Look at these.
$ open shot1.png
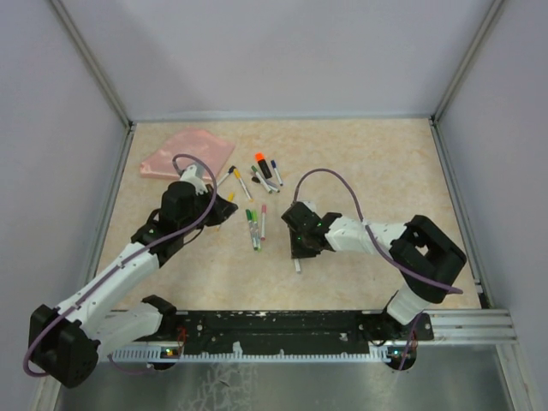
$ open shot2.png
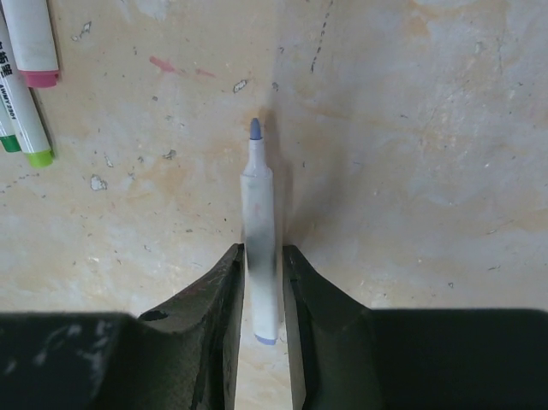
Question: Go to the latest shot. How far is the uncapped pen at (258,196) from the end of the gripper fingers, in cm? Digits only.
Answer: 3.2

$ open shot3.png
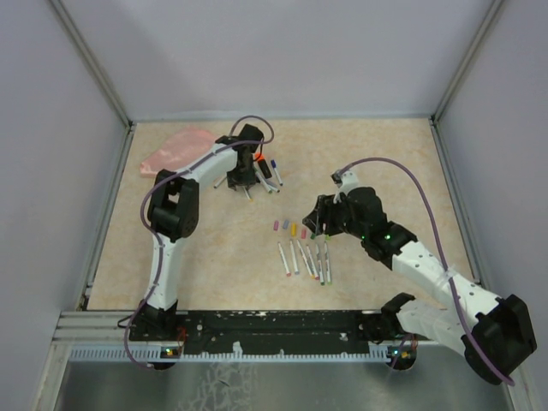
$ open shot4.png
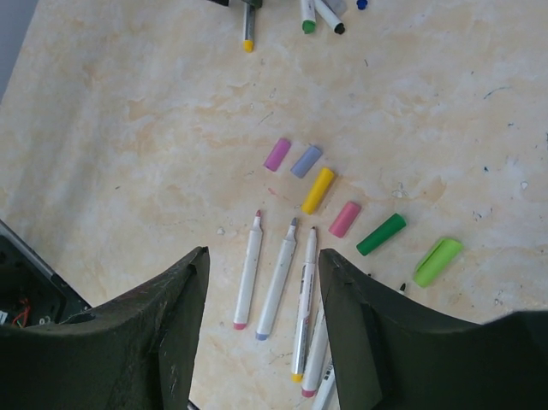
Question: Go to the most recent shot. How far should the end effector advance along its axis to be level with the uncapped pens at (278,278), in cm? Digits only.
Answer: 6.1

